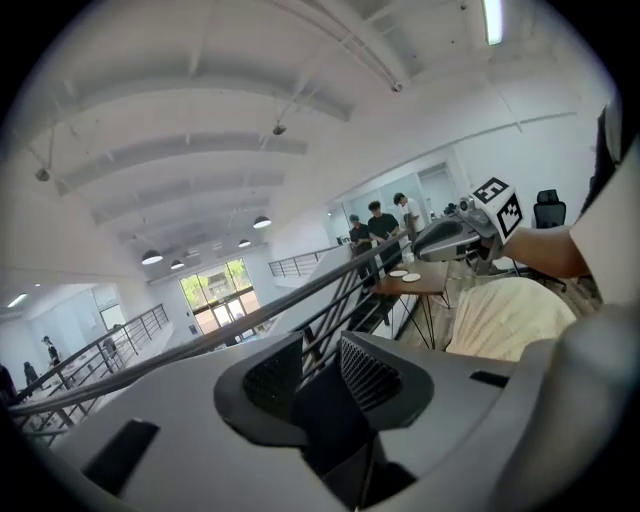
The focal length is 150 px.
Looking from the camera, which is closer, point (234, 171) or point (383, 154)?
point (383, 154)

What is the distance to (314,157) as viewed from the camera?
3785 millimetres

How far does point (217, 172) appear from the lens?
127.91 inches

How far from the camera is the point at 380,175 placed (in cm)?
291.3

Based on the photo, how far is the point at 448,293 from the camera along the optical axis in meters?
1.87

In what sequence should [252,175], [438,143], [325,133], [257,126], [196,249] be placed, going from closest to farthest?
1. [438,143]
2. [257,126]
3. [325,133]
4. [252,175]
5. [196,249]

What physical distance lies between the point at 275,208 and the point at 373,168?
4520mm

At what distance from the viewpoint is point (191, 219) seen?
422.7cm

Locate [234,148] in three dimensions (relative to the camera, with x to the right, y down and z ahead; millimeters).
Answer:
(-1846, -2353, 2580)

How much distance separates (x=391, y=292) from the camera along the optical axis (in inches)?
45.83

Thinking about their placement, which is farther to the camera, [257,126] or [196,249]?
[196,249]

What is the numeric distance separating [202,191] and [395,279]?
16.251ft

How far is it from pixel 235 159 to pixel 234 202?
2.12 meters

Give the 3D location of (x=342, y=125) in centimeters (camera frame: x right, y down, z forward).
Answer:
(51.5, -304.7, 280.8)

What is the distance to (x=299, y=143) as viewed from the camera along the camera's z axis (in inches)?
135.28

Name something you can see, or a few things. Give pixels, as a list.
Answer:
- cream garment [511,315]

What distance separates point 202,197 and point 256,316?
15.762ft

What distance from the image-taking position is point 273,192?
572.2 centimetres
